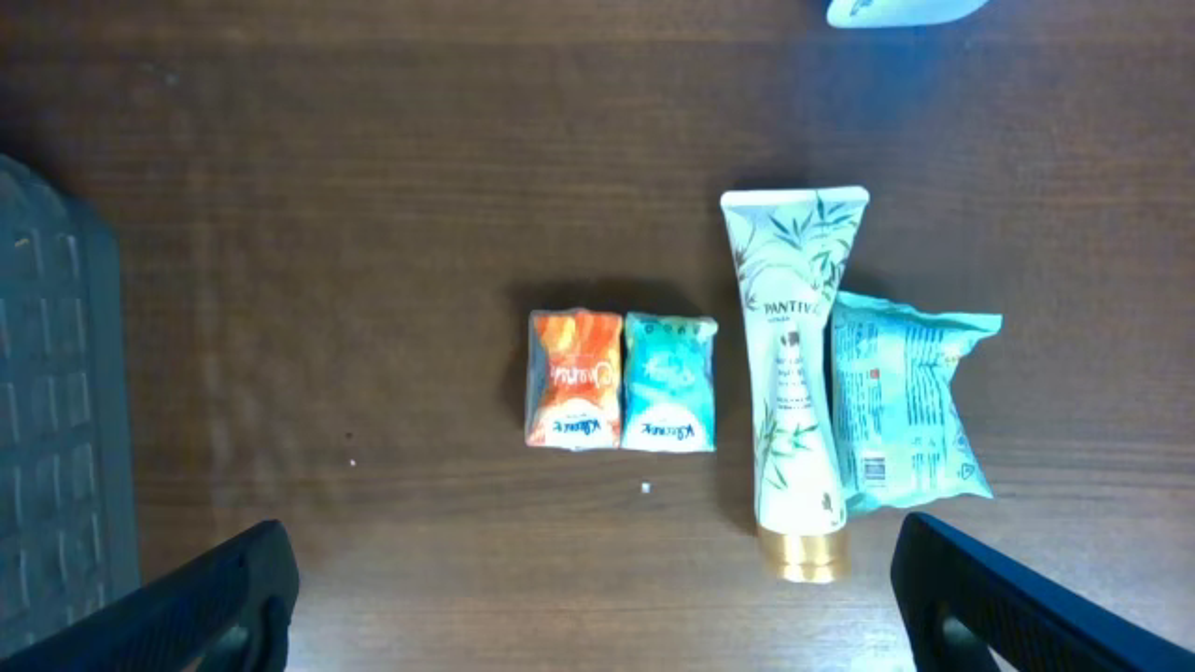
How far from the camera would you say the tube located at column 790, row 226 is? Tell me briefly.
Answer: The camera is separated from the tube located at column 790, row 226 by 32 cm.
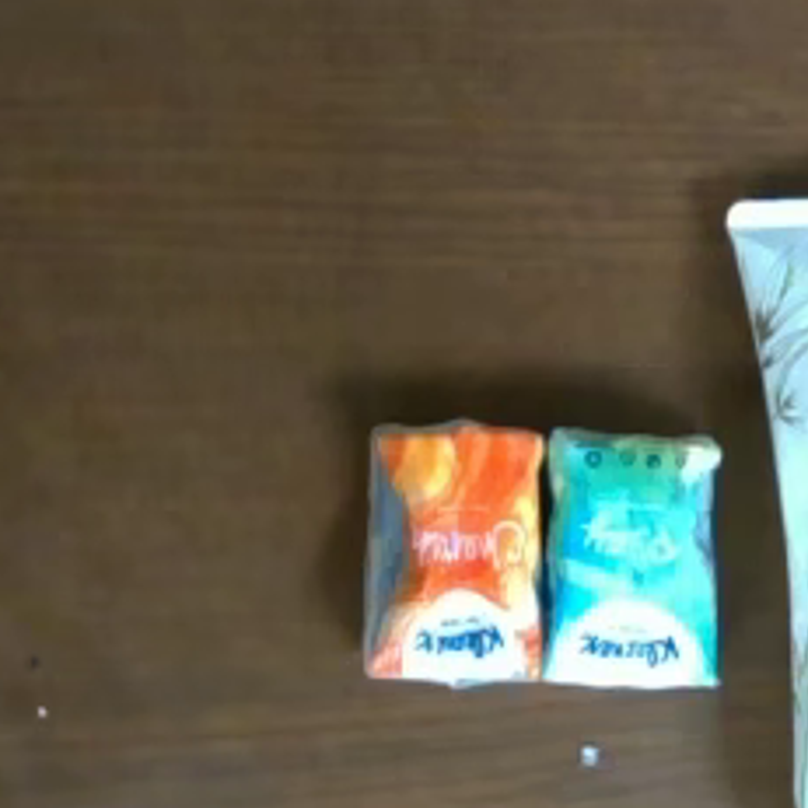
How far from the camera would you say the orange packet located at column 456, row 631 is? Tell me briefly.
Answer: The camera is separated from the orange packet located at column 456, row 631 by 33 cm.
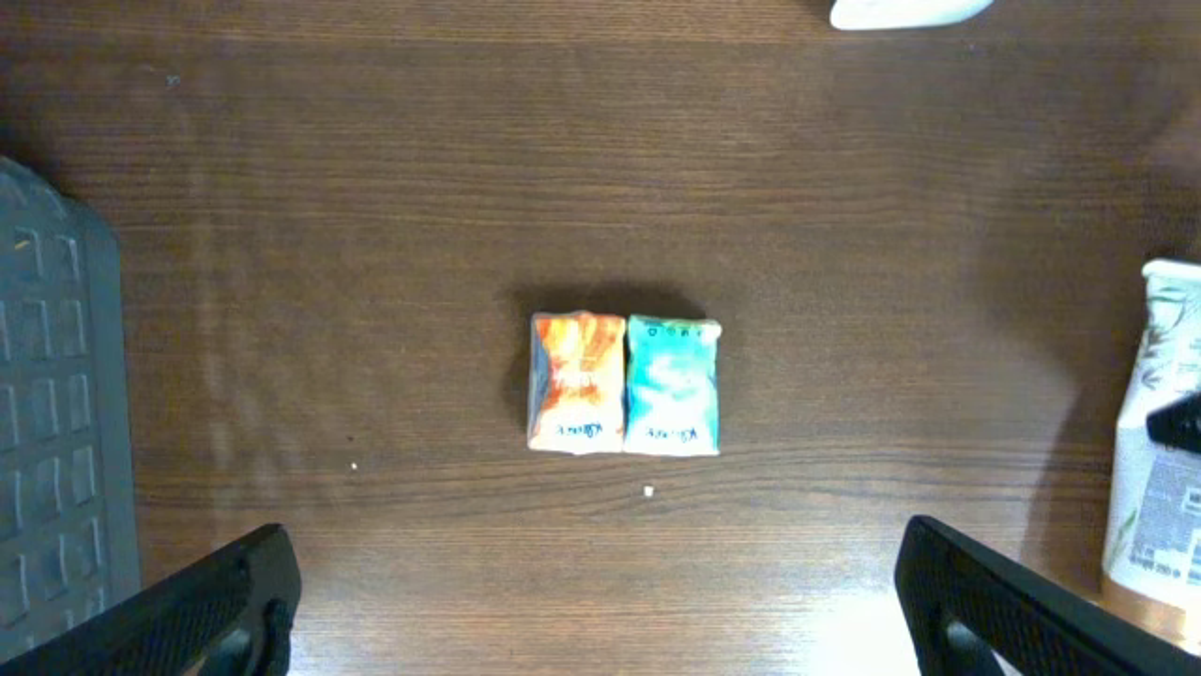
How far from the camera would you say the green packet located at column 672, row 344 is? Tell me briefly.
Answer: The camera is separated from the green packet located at column 672, row 344 by 33 cm.
